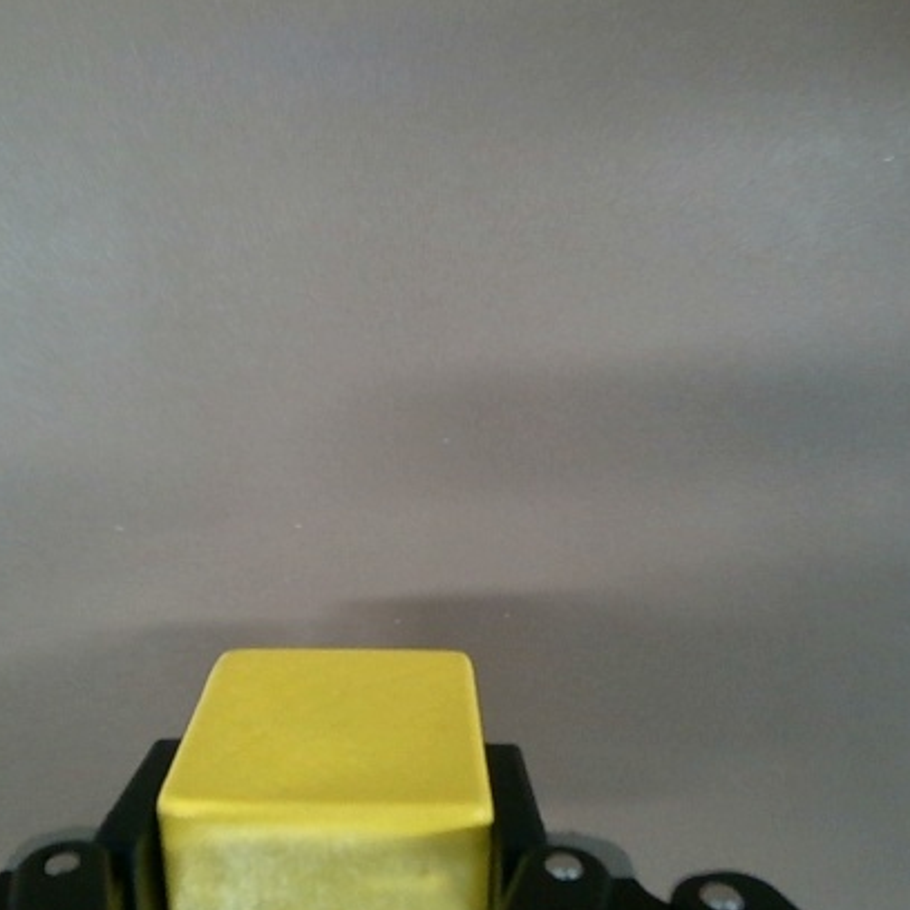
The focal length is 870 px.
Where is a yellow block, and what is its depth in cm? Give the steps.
Pixel: (327, 803)
Edge pixels: (162, 830), (488, 830)
Size in pixels = 488 − 162 = 326 px
Actual size ≈ 4.6 cm
Depth = focal length × actual size ÷ size in pixels = 870 × 4.6 ÷ 326 = 12.3 cm
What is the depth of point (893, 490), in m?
0.22
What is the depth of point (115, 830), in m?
0.13
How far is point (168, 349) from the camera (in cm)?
21.2
